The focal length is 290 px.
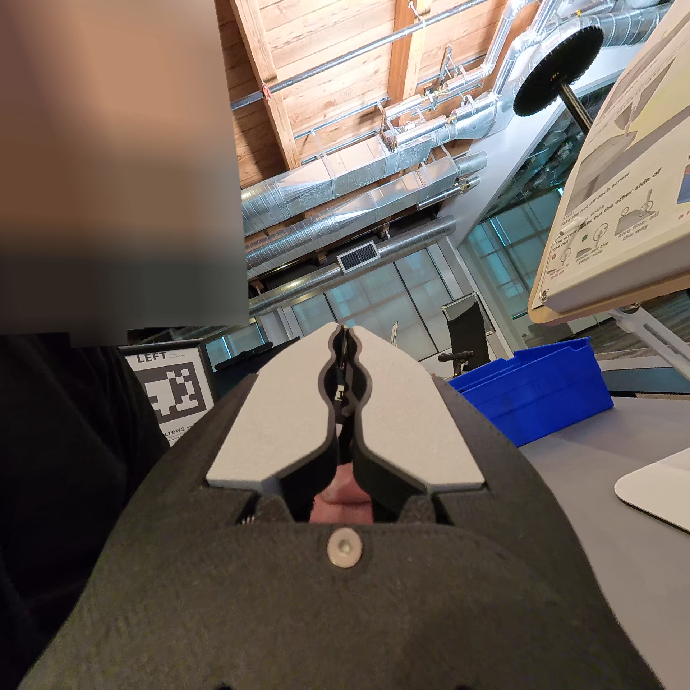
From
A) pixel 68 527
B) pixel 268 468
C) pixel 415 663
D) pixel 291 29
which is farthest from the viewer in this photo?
pixel 291 29

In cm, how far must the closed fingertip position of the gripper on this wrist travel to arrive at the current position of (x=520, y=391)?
36.9

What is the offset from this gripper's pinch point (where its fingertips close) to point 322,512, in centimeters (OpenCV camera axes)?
(-1.8, 14.2, 8.7)

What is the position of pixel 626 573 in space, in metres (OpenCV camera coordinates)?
(0.175, 0.142, 0.180)

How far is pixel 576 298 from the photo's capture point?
234mm

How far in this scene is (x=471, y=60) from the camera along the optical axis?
300.7 cm

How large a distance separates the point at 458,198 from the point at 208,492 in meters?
5.511

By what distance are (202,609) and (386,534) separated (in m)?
0.031

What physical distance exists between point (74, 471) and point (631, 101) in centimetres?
59.2

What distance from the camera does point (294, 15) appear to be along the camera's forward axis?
6.849ft

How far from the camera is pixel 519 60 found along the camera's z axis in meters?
2.628

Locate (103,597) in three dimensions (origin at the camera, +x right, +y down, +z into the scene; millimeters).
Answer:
(-40, 41, 47)

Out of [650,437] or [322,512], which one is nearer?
[322,512]

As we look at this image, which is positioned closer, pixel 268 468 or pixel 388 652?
pixel 388 652

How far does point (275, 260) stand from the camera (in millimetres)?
3742

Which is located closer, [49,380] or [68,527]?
[68,527]

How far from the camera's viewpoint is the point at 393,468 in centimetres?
6.8

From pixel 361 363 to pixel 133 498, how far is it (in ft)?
0.229

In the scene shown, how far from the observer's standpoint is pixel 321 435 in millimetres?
75

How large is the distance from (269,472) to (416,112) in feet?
13.050

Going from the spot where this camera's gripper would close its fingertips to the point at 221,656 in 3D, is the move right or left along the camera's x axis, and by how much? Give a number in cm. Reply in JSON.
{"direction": "left", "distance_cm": 1.7}

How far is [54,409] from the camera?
23.9cm

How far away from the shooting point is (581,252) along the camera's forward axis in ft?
0.867

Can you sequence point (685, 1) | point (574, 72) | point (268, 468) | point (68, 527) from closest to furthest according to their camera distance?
point (268, 468) → point (68, 527) → point (685, 1) → point (574, 72)

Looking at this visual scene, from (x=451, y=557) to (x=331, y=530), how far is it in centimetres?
2.1

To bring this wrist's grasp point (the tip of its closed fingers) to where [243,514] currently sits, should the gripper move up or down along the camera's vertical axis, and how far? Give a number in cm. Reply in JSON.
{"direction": "down", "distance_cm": 4.2}

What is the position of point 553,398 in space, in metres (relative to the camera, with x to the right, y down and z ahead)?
(0.295, 0.075, 0.408)
